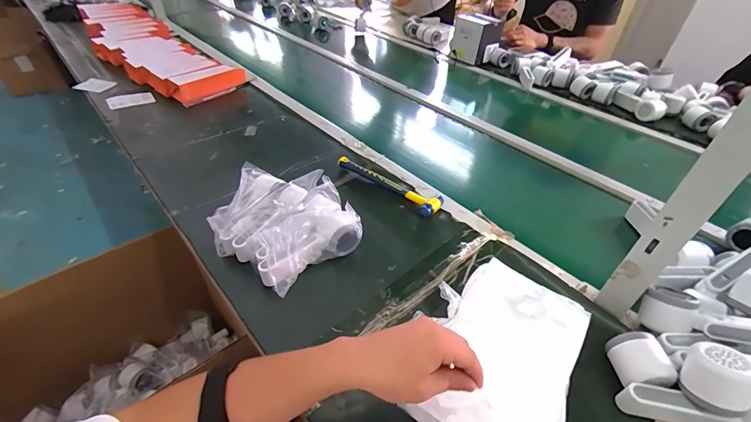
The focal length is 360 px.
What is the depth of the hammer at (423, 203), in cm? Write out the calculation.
Edge pixels: (338, 164), (440, 207)
True span parallel to the image plane ~ 22.9 cm
Span in pixels = sqrt((440 - 338)**2 + (207 - 164)**2) = 111 px
Depth = focal length * true span / span in pixels = 360 * 22.9 / 111 = 74.3 cm
